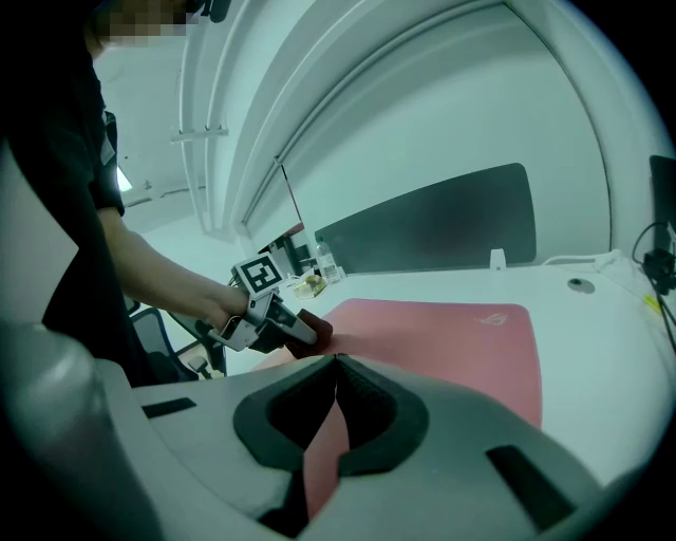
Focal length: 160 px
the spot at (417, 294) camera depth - 37.6 centimetres
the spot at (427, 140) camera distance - 48.3 centimetres
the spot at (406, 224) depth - 45.3 centimetres
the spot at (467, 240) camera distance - 34.8 centimetres
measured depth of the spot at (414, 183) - 60.1 centimetres
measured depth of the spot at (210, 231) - 276.7 centimetres
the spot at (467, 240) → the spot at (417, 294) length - 19.9 centimetres
